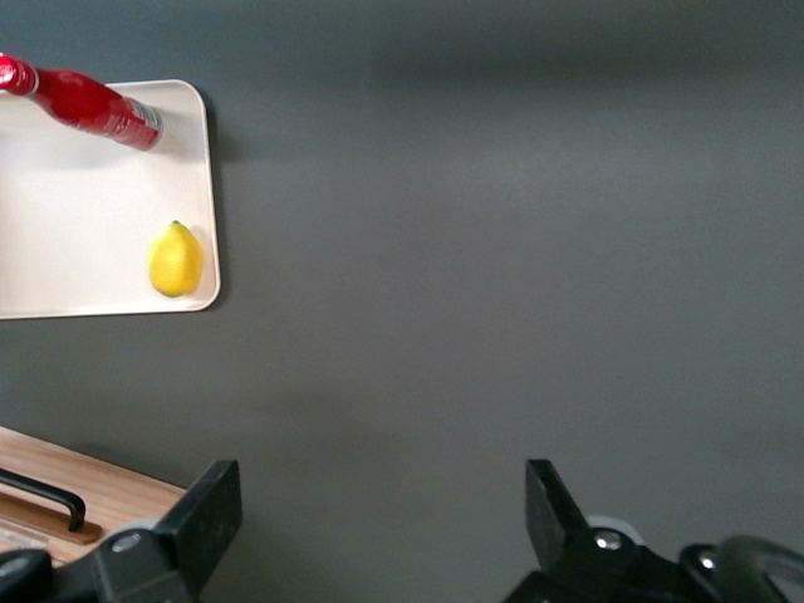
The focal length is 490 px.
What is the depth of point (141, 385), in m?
0.596
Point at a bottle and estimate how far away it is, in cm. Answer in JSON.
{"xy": [70, 97], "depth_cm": 43.1}
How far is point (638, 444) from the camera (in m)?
0.584
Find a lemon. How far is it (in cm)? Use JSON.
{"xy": [173, 254], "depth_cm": 53.2}
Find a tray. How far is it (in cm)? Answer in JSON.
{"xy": [88, 200], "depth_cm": 57.3}
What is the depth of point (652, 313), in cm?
56.6
